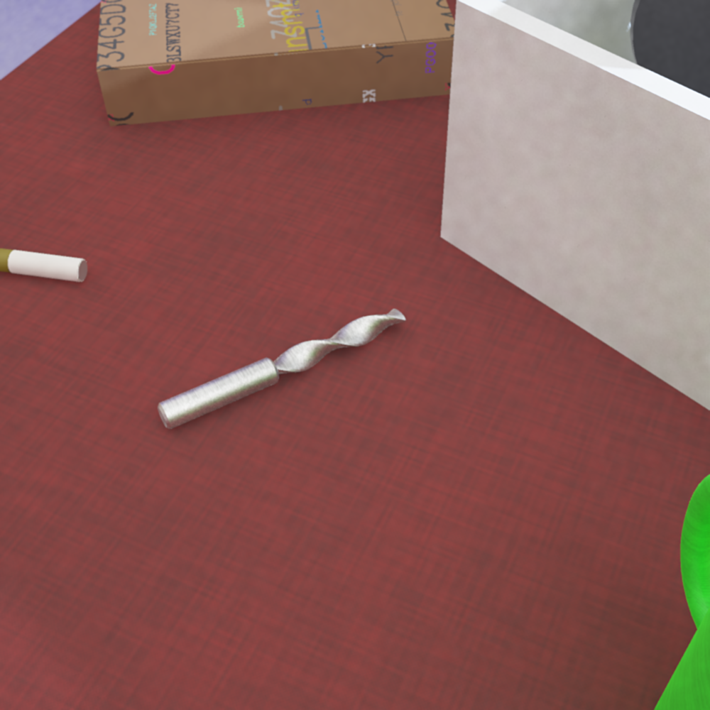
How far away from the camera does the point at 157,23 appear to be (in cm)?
53.1

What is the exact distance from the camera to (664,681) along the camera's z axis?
1.032 feet

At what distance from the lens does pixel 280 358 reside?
0.402m

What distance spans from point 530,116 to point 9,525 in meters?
0.251

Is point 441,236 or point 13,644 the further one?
point 441,236

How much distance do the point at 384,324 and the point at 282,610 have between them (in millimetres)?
134

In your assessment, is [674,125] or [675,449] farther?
[675,449]

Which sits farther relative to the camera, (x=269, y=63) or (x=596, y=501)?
(x=269, y=63)

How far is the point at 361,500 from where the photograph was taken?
0.363m

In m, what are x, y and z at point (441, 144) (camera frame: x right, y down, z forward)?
(0.045, -0.111, 0.511)

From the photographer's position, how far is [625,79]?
33.4cm

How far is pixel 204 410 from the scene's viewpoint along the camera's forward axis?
1.263ft

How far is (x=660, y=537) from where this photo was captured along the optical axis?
0.350 m

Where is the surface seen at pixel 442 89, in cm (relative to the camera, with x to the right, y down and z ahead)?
(4.9, -14.7, 53.9)

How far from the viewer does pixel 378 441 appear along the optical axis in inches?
14.99

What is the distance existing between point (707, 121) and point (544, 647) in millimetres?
182

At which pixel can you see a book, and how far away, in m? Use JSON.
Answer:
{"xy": [268, 55], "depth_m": 0.509}

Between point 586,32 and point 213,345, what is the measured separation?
21.6cm
